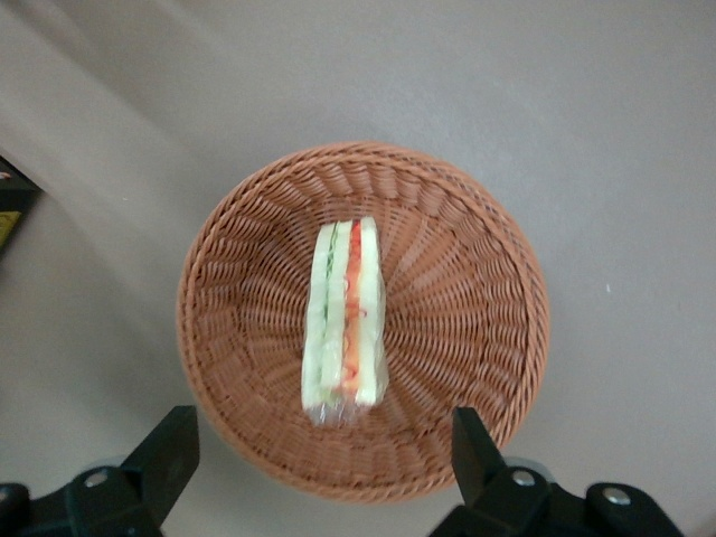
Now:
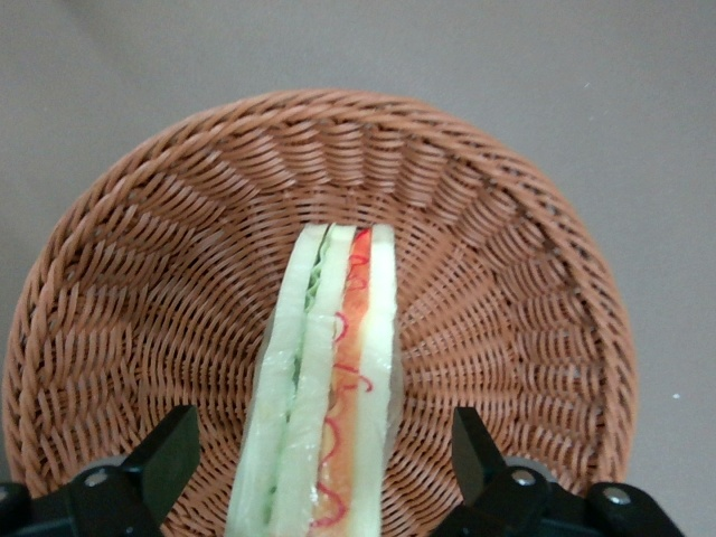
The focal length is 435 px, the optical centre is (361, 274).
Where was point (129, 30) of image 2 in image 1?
[193, 128]
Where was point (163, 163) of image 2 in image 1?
[233, 212]
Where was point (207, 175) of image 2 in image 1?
[258, 210]
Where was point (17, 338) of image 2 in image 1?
[180, 323]
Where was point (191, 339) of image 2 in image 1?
[271, 309]
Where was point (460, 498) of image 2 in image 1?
[461, 381]
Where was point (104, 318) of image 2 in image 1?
[220, 305]
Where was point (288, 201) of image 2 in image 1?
[309, 213]
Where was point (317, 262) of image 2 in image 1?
[330, 249]
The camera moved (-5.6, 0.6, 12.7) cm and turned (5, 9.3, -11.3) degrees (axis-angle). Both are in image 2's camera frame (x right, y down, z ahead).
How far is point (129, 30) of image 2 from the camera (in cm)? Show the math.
In image 1: (193, 128)
Lens distortion: small
With the camera's turn undone = (193, 128) rotated by (-5, -9.3, 11.3) degrees = (143, 122)
Disparity in y = 122 − 30 = 92 px
Pixels from centre = 122 − 274 = -152 px
Depth = (focal length × move down − pixels from centre × move ahead) / disparity = (435 × 0.6 − (-152) × 12.7) / 92 = (261 − (-1930.4)) / 92 = 2191.4 / 92 = 23.8 cm
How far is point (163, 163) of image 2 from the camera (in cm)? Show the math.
In image 1: (233, 212)
Lens distortion: small
With the camera's turn undone = (233, 212) rotated by (-5, -9.3, 11.3) degrees = (166, 215)
Disparity in y = 215 − 163 = 52 px
Pixels from centre = 215 − 274 = -59 px
Depth = (focal length × move down − pixels from centre × move ahead) / disparity = (435 × 0.6 − (-59) × 12.7) / 52 = (261 − (-749.3)) / 52 = 1010.3 / 52 = 19.4 cm
